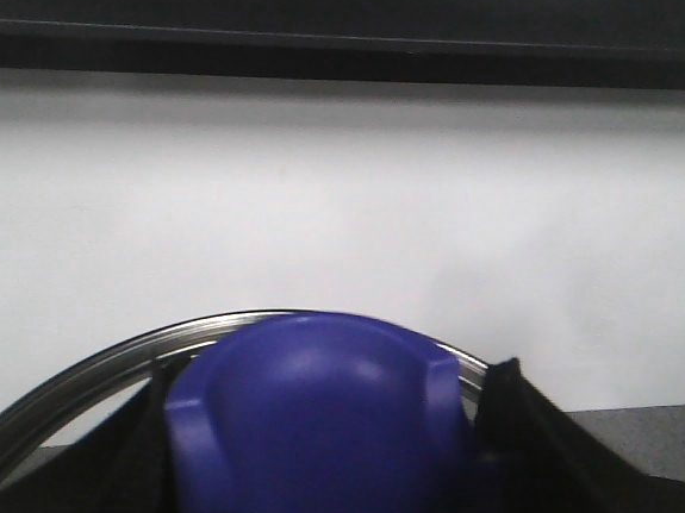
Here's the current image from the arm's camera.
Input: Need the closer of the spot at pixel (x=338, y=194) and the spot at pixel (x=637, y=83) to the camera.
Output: The spot at pixel (x=637, y=83) is in front.
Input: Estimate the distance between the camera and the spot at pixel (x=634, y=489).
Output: The camera is 7.4 centimeters from the spot at pixel (x=634, y=489).
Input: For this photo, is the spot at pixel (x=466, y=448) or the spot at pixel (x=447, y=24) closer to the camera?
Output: The spot at pixel (x=466, y=448).
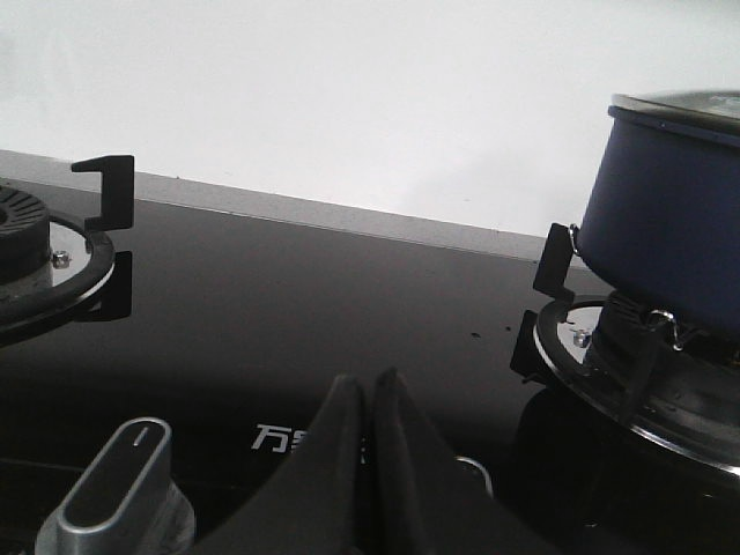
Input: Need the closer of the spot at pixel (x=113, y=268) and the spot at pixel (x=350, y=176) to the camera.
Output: The spot at pixel (x=113, y=268) is in front.
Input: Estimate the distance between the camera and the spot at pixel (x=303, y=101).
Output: The camera is 53.4 centimeters from the spot at pixel (x=303, y=101).
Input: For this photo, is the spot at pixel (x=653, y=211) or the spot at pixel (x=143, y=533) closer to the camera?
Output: The spot at pixel (x=143, y=533).
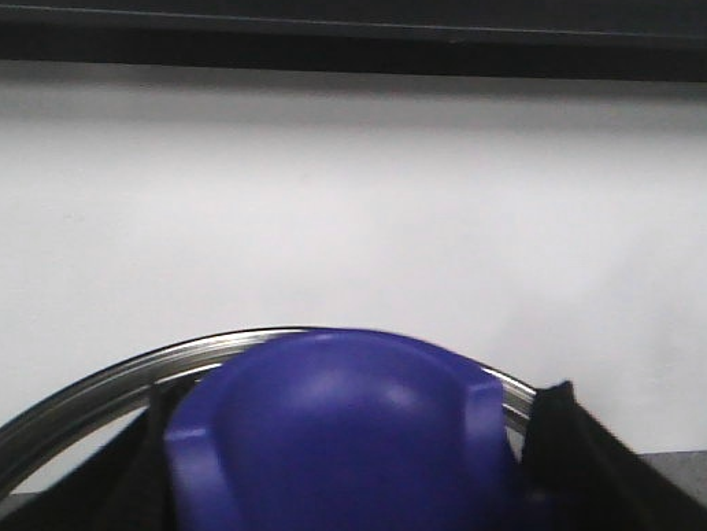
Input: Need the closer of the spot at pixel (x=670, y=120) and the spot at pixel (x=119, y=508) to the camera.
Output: The spot at pixel (x=119, y=508) is in front.
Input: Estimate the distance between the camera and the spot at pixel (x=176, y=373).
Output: The camera is 16.6 centimeters from the spot at pixel (x=176, y=373).
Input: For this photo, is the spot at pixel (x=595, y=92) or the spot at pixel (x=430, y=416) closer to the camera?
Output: The spot at pixel (x=430, y=416).
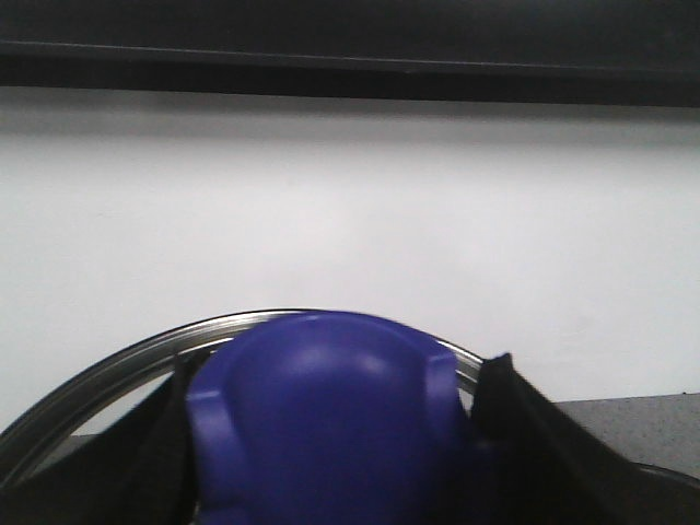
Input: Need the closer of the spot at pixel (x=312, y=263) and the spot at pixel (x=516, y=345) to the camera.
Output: The spot at pixel (x=312, y=263) is in front.
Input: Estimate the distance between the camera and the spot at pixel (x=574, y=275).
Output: The camera is 45.7 centimeters from the spot at pixel (x=574, y=275).
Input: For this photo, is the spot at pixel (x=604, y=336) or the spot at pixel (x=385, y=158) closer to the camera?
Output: The spot at pixel (x=385, y=158).
